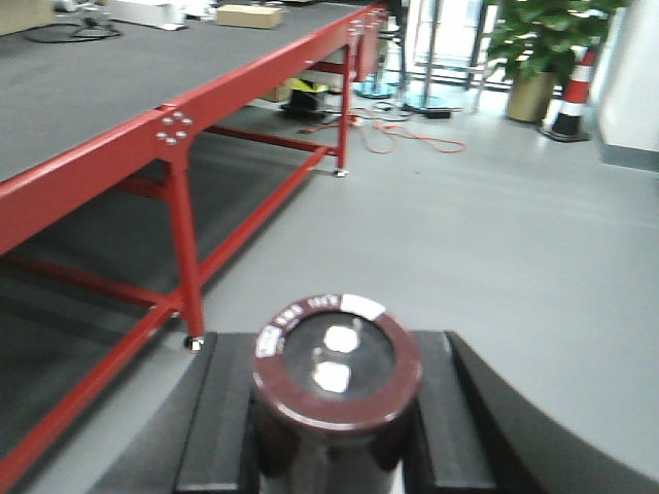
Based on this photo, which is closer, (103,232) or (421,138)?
(103,232)

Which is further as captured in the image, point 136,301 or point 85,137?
point 136,301

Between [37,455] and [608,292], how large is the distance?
181.2cm

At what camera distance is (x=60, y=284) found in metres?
1.821

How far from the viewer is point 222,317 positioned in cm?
168.1

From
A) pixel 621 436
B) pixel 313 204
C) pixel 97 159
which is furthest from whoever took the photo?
pixel 313 204

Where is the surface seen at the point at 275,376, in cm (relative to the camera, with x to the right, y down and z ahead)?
(-1.0, 2.6, 9.1)

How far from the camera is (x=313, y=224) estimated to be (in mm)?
2177

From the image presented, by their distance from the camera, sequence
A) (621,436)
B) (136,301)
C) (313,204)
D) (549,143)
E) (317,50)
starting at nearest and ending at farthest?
(621,436), (136,301), (317,50), (313,204), (549,143)

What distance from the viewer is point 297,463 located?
0.302 ft

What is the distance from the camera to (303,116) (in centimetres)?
323.9

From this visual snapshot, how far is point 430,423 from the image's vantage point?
3.56 inches

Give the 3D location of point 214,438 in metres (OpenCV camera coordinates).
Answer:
(-0.019, 0.035, 0.085)

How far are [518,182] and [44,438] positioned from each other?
2226 mm

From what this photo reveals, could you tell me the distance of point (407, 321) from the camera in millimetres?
1685

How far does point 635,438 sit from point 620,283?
706 mm

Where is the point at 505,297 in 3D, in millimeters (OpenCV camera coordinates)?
(616, 238, 1805)

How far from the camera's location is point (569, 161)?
9.136 feet

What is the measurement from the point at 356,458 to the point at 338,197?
7.588ft

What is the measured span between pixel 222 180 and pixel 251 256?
2.212ft

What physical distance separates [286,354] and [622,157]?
3093 mm

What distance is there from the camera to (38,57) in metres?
1.525
